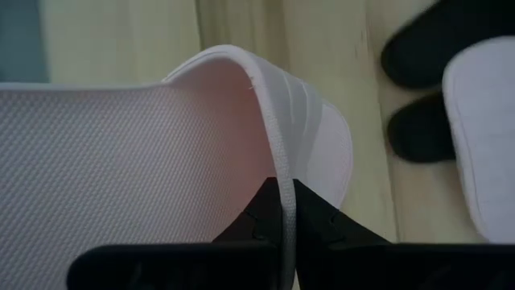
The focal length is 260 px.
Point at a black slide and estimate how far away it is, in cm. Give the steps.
Position in the image: (419, 130)
Edge pixels: (412, 103), (425, 162)
Span in the image = √((425 − 412)² + (162 − 103)²) = 60 px
True span ≈ 7.4 cm
Depth = focal length × true span / span in the image = 260 × 7.4 / 60 = 32.1 cm
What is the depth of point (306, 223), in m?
0.07
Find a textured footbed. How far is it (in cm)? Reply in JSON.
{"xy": [479, 72], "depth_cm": 25.2}
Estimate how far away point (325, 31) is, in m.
0.37
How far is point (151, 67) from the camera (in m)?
0.27
